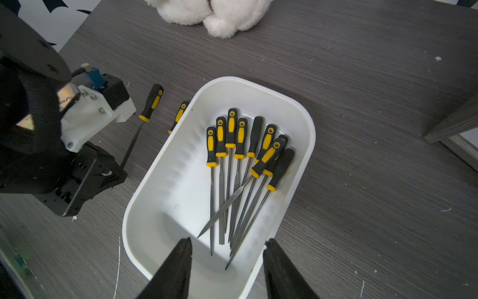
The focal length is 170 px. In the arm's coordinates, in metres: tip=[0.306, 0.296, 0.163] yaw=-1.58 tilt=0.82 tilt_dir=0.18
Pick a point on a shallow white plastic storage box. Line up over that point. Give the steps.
Shallow white plastic storage box: pixel (166, 214)
Going straight down, the gripper lands at: (251, 227)
Error right in the image ~ -0.125 m
Error up in the image ~ 0.015 m
Image right, in the arm's axes = (cos(yaw), sin(yaw)) = (cos(-1.58), sin(-1.58)) = (-0.009, -1.000)
Image up, in the arm's axes = (-sin(yaw), cos(yaw)) = (1.000, -0.009)
Move = error right * image right + error up * image up = -0.125 * (-0.009, -1.000) + 0.015 * (1.000, -0.009) = (0.016, 0.125) m
Goal = tip + move = (0.306, 0.296) + (0.016, 0.125) = (0.322, 0.421) m
Length of the move = sqrt(0.016**2 + 0.125**2) = 0.126 m
Lined up to begin with (within 0.02 m)? 0.126 >= 0.02, so no
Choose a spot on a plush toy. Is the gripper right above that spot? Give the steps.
Plush toy: pixel (224, 17)
Going straight down, the gripper lands at: (251, 227)
Error right in the image ~ -0.030 m
Error up in the image ~ 0.312 m
Image right, in the arm's axes = (cos(yaw), sin(yaw)) = (cos(-1.58), sin(-1.58)) = (-0.009, -1.000)
Image up, in the arm's axes = (-sin(yaw), cos(yaw)) = (1.000, -0.009)
Move = error right * image right + error up * image up = -0.030 * (-0.009, -1.000) + 0.312 * (1.000, -0.009) = (0.312, 0.027) m
Goal = tip + move = (0.306, 0.296) + (0.312, 0.027) = (0.618, 0.323) m
Length of the move = sqrt(0.312**2 + 0.027**2) = 0.313 m
Lined up (within 0.02 m)? 0.313 >= 0.02, so no
